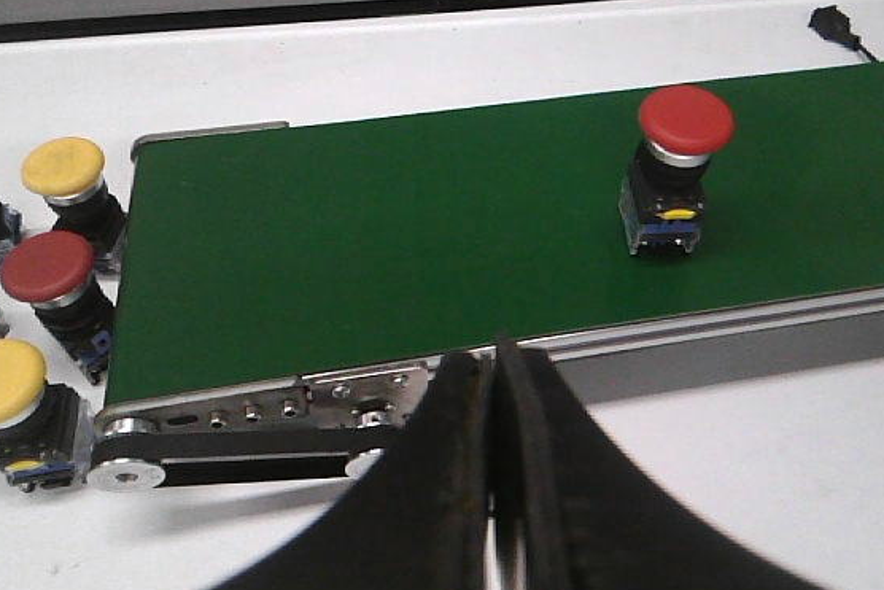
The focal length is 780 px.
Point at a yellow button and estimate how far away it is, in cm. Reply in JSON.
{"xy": [65, 166], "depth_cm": 38.4}
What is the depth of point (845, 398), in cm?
40.3
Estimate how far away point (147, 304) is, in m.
0.34
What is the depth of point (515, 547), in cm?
9.7
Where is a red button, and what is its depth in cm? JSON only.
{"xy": [684, 118], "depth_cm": 31.2}
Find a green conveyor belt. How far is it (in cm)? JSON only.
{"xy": [337, 245], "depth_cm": 36.6}
